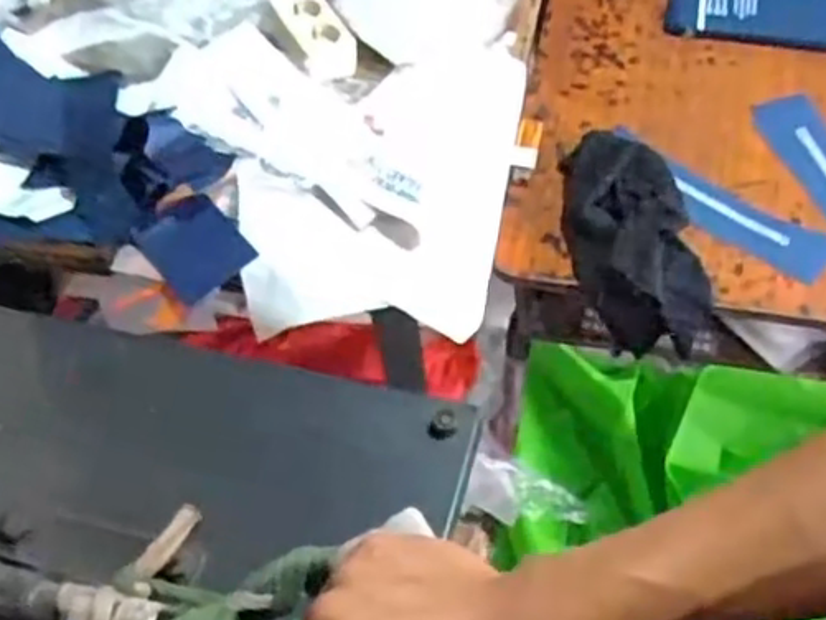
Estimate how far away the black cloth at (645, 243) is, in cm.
91.6
